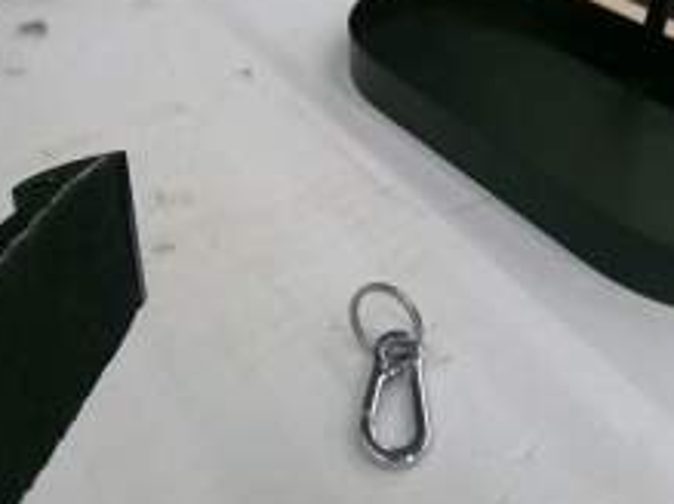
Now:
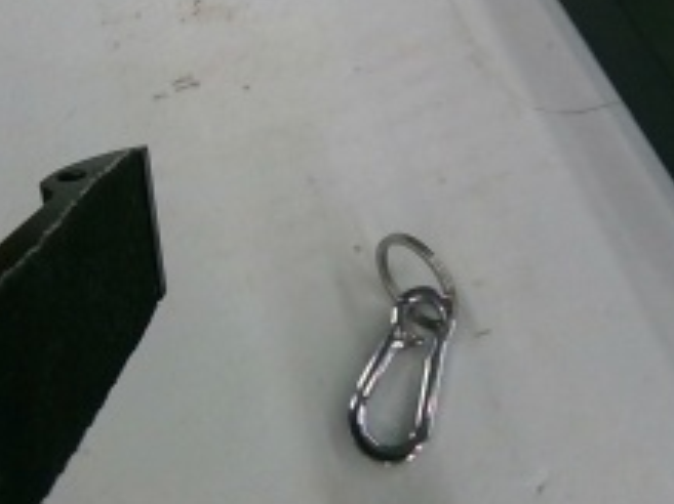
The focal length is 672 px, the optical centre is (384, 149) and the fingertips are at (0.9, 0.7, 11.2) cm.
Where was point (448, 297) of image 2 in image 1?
[415, 332]
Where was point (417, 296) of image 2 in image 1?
[388, 340]
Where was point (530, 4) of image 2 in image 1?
[410, 153]
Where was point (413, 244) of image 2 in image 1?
[384, 288]
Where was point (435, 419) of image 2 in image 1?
[430, 425]
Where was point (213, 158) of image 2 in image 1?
[199, 291]
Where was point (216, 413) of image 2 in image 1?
[247, 471]
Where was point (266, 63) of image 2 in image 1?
[225, 223]
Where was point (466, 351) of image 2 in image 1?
[437, 374]
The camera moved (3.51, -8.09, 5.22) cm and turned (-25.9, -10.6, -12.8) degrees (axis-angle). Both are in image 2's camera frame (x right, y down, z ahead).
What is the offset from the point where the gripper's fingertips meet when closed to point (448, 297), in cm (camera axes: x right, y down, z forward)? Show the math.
Same point in image 1: (415, 332)
Lens distortion: small
Without the rotation = (415, 332) rotated by (25.9, 10.6, 12.8) degrees = (534, 41)
Disparity in y = 41 - 297 = -256 px
Pixels from centre = 41 - 149 = -108 px
Depth = (focal length · move down - pixels from centre · move ahead) / disparity = (672 · (-8.09) - (-108) · 5.22) / (-256) = (-5436.48 - (-563.76)) / (-256) = -4872.72 / (-256) = 19.0 cm
Right of the camera = (x - centre x) · depth / focal length = (448 - 384) · 19.0 / 672 = 1.8 cm
Down from the camera = (y - centre y) · depth / focal length = (297 - 149) · 19.0 / 672 = 4.2 cm
Offset = (right, down, depth) - fingertips = (1.8, 4.2, 19.0) - (0.9, 0.7, 11.2) = (0.9, 3.5, 7.8) cm
If I closed now, would that point be between the fingertips? no
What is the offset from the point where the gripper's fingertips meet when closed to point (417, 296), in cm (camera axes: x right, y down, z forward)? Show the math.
Same point in image 1: (388, 340)
Lens distortion: small
Without the rotation = (388, 340) rotated by (25.9, 10.6, 12.8) degrees = (505, 43)
Disparity in y = 43 - 296 = -253 px
Pixels from centre = 43 - 149 = -106 px
Depth = (focal length · move down - pixels from centre · move ahead) / disparity = (672 · (-8.09) - (-106) · 5.22) / (-253) = (-5436.48 - (-553.32)) / (-253) = -4883.16 / (-253) = 19.3 cm
Right of the camera = (x - centre x) · depth / focal length = (417 - 384) · 19.3 / 672 = 0.9 cm
Down from the camera = (y - centre y) · depth / focal length = (296 - 149) · 19.3 / 672 = 4.2 cm
Offset = (right, down, depth) - fingertips = (0.9, 4.2, 19.3) - (0.9, 0.7, 11.2) = (0.0, 3.5, 8.1) cm
If I closed now, would that point be between the fingertips? no
